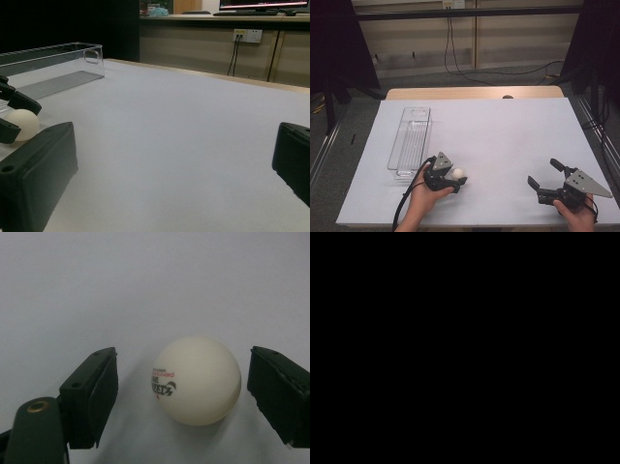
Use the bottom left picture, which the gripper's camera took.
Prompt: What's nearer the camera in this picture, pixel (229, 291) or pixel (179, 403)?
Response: pixel (179, 403)

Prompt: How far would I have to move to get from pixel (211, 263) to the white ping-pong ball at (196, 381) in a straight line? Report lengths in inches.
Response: 5.1 inches

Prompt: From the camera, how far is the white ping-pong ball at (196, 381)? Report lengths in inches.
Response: 3.1 inches

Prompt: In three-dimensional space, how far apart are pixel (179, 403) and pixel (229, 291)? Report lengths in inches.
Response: 4.4 inches

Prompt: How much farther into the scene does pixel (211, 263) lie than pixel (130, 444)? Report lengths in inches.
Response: 2.9 inches

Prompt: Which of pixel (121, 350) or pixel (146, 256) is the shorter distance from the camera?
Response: pixel (121, 350)

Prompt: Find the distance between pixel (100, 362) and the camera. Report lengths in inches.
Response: 3.1 inches

